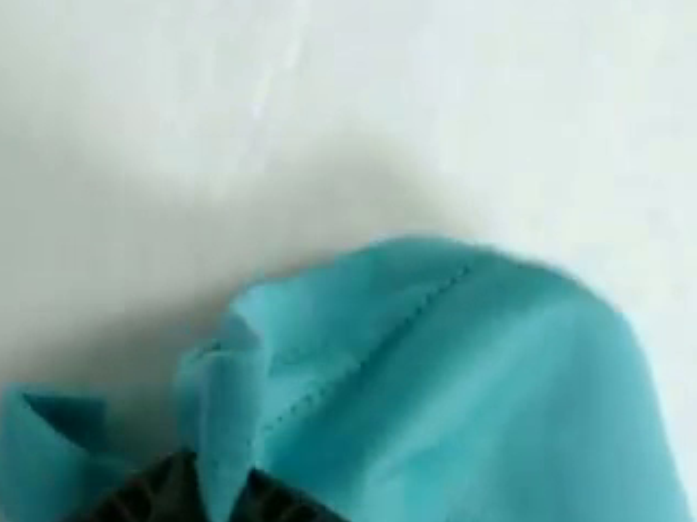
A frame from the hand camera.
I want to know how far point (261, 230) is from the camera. 17.3 cm
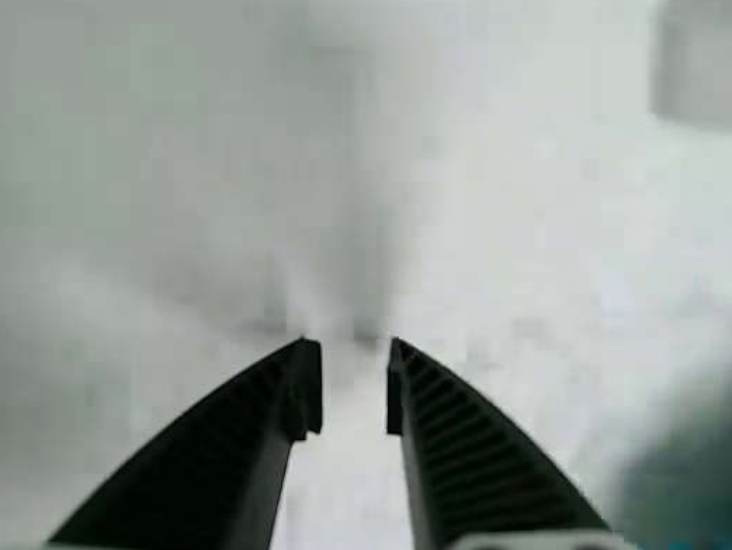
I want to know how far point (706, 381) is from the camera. 16.8 cm
